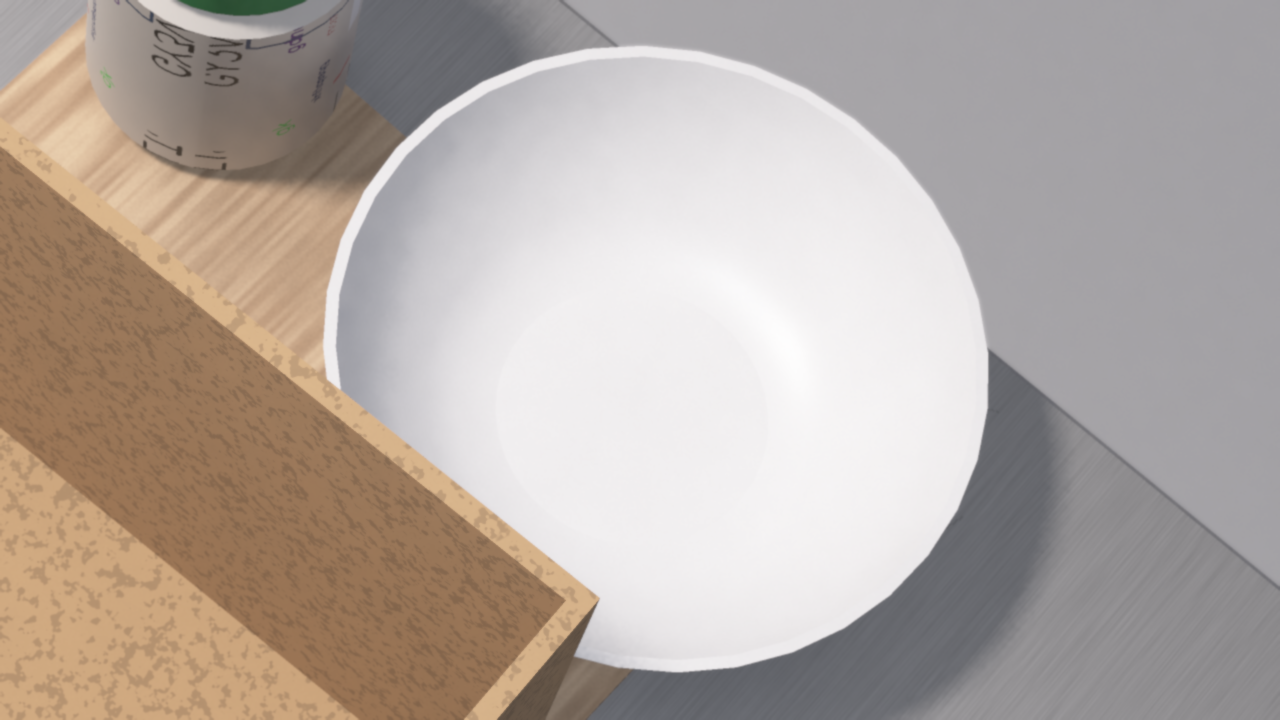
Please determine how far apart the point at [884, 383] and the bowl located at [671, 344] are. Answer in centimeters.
Roughly 5.7 centimetres in a straight line.
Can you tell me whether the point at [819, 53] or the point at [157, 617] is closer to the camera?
The point at [157, 617], it seems.
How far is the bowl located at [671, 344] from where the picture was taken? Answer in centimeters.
It's roughly 107.0 centimetres from the lens.
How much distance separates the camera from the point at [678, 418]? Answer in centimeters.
Around 106.2 centimetres.
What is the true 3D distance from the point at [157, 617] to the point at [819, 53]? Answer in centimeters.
I get 117.3 centimetres.
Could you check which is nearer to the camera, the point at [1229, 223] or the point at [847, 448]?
It looks like the point at [847, 448] is nearer.
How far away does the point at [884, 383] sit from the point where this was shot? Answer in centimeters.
The camera is 105.6 centimetres from the point at [884, 383].
